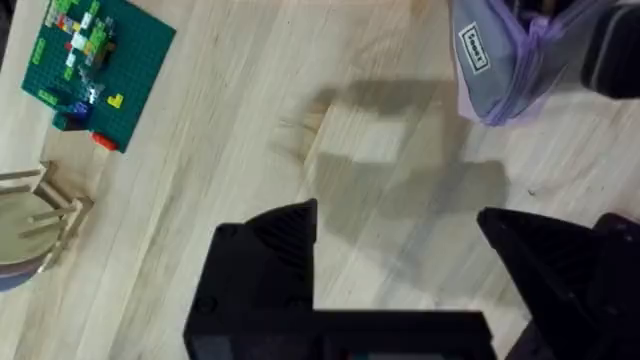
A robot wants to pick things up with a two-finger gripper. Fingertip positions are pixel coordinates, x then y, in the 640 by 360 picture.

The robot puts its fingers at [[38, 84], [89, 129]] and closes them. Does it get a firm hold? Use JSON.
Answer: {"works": true}

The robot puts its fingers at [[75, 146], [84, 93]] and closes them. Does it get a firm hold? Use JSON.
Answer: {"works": true}

